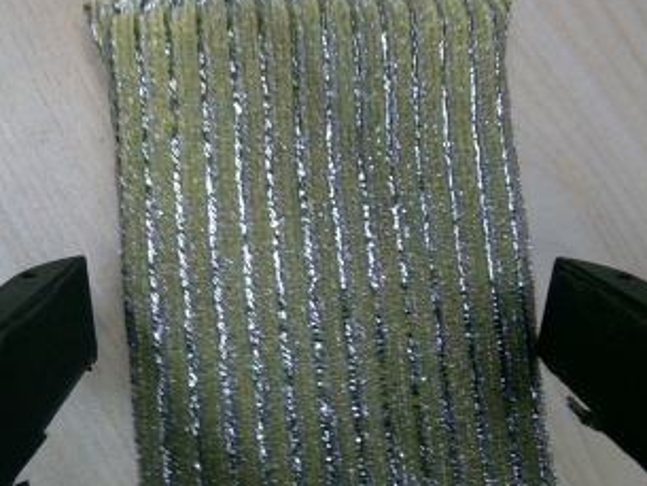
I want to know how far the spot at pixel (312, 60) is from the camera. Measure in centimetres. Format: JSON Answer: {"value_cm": 9.2}
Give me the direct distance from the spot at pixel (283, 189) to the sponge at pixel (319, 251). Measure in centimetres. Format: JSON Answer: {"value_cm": 1.4}
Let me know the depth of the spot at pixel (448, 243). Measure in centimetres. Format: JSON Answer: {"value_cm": 9.6}
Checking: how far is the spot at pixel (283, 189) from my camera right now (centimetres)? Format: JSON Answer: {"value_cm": 9.0}
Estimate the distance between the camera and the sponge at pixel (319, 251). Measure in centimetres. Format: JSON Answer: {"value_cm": 9.1}
